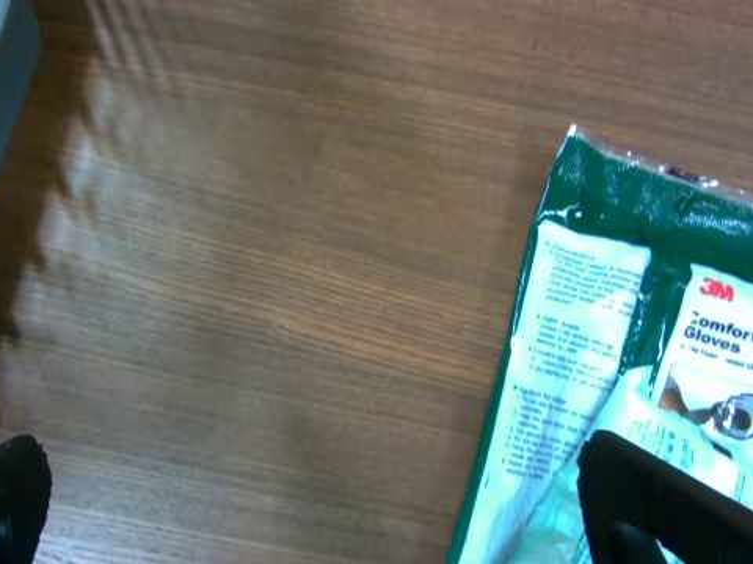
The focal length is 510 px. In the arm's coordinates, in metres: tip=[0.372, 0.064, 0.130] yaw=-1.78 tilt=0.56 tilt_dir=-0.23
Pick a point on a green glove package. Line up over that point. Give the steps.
Green glove package: at (664, 295)
Going straight down, the gripper lands at: (308, 387)
Offset right in the picture ~ 0.163 m
Offset up in the picture ~ 0.043 m
Picture right, in the arm's axes = (cos(yaw), sin(yaw)) = (cos(-1.78), sin(-1.78)) = (-0.208, -0.978)
Picture up, in the arm's axes = (-sin(yaw), cos(yaw)) = (0.978, -0.208)
Move = offset right * picture right + offset up * picture up = 0.163 * (-0.208, -0.978) + 0.043 * (0.978, -0.208) = (0.008, -0.168) m
New position = tip + move = (0.372, 0.064) + (0.008, -0.168) = (0.380, -0.104) m
Length of the move = sqrt(0.008**2 + (-0.168)**2) = 0.168 m
Already lined up (within 0.02 m)? 0.168 >= 0.02, so no
